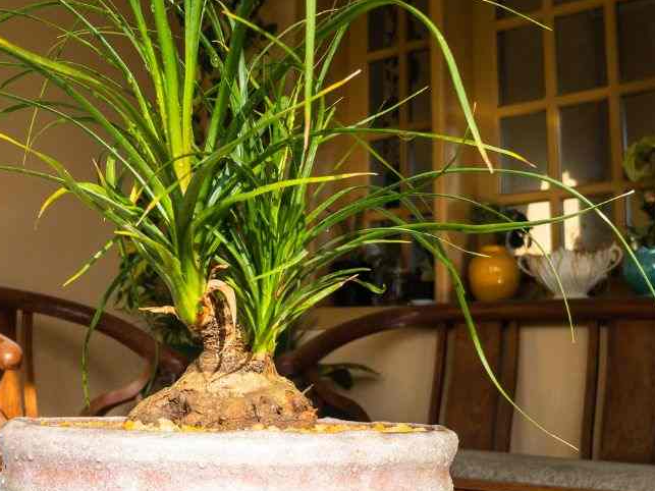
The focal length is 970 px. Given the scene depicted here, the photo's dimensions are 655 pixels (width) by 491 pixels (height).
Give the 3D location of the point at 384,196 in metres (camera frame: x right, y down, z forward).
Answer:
(0.03, -0.03, 0.55)

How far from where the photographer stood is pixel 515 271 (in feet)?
10.2

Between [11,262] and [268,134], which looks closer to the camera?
[268,134]

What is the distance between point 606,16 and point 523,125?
0.44 meters

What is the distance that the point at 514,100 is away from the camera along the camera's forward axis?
3.42 metres

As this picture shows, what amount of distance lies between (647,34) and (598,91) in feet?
0.75

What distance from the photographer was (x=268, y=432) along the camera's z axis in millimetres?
431

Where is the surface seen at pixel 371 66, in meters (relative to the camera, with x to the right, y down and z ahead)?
(0.17, -0.68, 3.73)

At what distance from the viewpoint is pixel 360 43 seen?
3.72m

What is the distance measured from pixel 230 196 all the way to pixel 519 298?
2.76 m

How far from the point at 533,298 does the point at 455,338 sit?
270 millimetres

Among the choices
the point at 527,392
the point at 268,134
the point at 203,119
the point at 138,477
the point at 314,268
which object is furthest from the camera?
the point at 203,119

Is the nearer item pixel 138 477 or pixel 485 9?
pixel 138 477

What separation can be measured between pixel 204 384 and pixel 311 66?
0.20 m

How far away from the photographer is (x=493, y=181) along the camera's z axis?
3379 mm

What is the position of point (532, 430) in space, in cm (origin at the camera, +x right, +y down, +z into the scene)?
(62, 56, 294)

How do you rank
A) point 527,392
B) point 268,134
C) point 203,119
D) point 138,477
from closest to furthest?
point 138,477, point 268,134, point 527,392, point 203,119

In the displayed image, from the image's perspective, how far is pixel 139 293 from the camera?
3038mm

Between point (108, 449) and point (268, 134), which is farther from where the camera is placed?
point (268, 134)

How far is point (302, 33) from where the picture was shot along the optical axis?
2.42 metres

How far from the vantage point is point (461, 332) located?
3036 millimetres

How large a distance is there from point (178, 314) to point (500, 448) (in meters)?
2.44

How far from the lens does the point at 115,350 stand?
11.4ft
